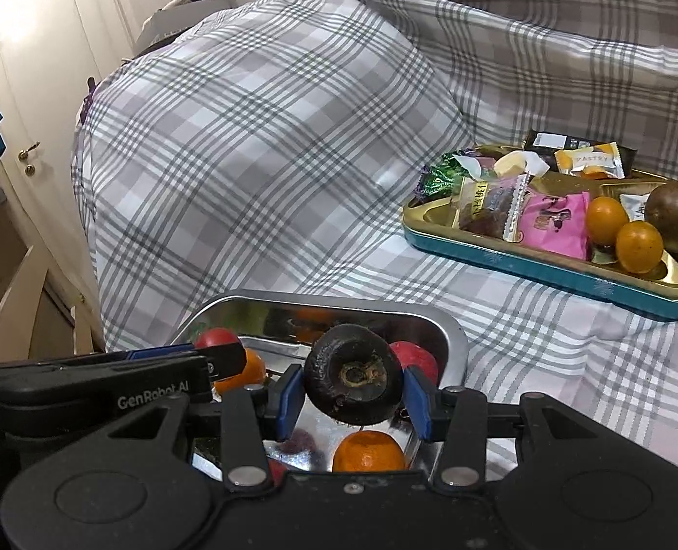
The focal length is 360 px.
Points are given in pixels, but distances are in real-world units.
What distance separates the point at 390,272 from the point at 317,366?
21.6cm

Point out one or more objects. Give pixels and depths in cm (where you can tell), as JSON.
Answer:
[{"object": "orange fruit", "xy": [369, 451], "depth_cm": 16.4}, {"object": "brown kiwi", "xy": [675, 216]}, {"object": "dark brown round fruit", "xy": [354, 380], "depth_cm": 13.3}]

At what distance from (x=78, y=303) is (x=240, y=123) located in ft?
4.953

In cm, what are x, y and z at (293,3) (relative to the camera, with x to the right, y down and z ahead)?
(-7.3, -40.8, 42.7)

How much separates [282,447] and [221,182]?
257 millimetres

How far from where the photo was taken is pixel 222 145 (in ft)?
1.141

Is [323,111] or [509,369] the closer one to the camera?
[509,369]

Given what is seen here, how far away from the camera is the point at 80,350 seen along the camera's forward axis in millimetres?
1047

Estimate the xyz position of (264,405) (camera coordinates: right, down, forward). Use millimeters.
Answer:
(-22, 37, 98)

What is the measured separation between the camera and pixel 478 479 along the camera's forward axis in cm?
5.3

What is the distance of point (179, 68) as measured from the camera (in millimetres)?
364

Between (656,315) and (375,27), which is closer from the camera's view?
(656,315)

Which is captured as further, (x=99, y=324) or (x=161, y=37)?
(x=99, y=324)

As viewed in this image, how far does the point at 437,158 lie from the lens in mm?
430

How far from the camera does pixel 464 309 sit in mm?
272

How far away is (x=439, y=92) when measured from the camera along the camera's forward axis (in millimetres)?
420

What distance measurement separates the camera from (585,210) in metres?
0.249

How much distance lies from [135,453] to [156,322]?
33.4cm
